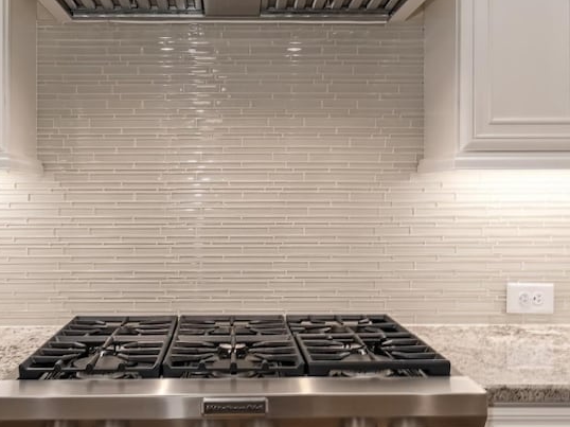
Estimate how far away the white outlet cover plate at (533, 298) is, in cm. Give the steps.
Opposite edges: (505, 298), (554, 298)
Real span ≈ 13.6 cm
Span in the image = 554 - 505 = 49 px
Focal length ≈ 740 px
Depth = focal length × real span / span in the image = 740 × 13.6 / 49 = 205.4 cm
